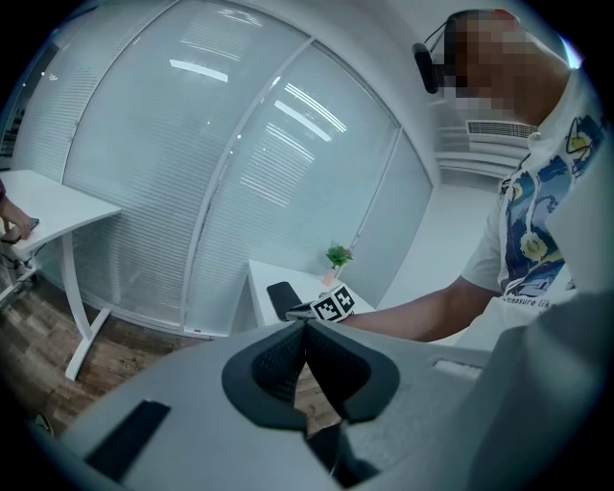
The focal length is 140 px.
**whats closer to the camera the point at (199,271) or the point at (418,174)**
the point at (199,271)

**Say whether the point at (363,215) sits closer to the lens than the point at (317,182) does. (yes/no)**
no

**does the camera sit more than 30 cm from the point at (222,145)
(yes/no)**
yes

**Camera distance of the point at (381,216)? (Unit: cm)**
133.9 cm

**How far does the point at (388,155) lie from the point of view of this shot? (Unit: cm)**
115.3 cm

